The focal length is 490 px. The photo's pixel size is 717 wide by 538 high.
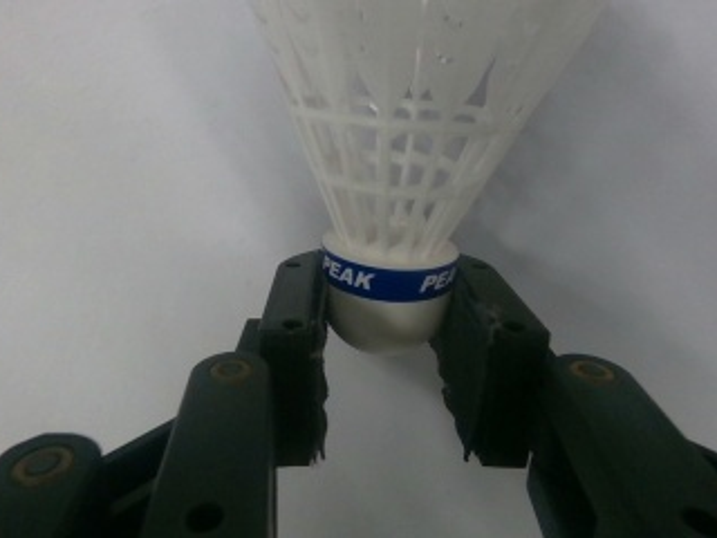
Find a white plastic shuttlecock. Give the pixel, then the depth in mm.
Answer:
(413,124), 57 mm

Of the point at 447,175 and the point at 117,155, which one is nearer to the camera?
the point at 447,175

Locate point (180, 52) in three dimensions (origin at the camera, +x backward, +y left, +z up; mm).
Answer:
(-110, 41, 50)

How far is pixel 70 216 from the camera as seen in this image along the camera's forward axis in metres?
0.117

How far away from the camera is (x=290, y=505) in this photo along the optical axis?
0.431 feet

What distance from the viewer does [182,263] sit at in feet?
0.390

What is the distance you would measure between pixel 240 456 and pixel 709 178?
117 mm

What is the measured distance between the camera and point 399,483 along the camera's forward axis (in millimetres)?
129

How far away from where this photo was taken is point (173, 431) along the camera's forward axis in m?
0.055

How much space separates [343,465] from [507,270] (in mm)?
66

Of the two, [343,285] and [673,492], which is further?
[343,285]

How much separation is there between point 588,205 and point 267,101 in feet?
0.254

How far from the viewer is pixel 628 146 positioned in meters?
0.112

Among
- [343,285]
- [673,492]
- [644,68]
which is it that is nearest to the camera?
[673,492]

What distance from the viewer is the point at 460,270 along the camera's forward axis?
3.47 inches

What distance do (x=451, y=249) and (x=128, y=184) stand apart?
8.3 centimetres

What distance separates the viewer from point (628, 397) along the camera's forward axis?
0.207 ft

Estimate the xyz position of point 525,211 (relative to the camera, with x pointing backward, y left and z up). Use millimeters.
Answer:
(-115, -39, 13)
